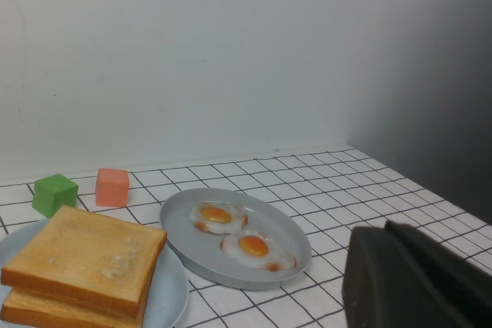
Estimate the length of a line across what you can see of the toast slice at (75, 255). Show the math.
Real size ≈ 11.2 cm
Edges: (28, 243), (149, 275)
Size in the image = sqrt((149 - 28)^2 + (275 - 243)^2) = 125 px
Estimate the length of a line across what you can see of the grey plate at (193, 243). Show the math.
Real size ≈ 18.4 cm
Edges: (160, 212), (306, 266)
Size in the image = sqrt((306 - 160)^2 + (266 - 212)^2) = 156 px
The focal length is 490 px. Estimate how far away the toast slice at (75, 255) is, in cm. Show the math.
Depth = focal length * real size / size in the image = 490 * 11.2 / 125 = 43.9 cm
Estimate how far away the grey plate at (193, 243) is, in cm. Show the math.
Depth = focal length * real size / size in the image = 490 * 18.4 / 156 = 57.8 cm
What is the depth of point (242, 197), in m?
0.67
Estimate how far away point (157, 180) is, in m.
0.71
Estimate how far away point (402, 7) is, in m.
0.91
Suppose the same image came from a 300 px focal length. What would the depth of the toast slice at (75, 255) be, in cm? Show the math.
Depth = focal length * real size / size in the image = 300 * 11.2 / 125 = 26.9 cm
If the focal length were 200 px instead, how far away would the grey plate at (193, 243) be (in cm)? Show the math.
Depth = focal length * real size / size in the image = 200 * 18.4 / 156 = 23.6 cm
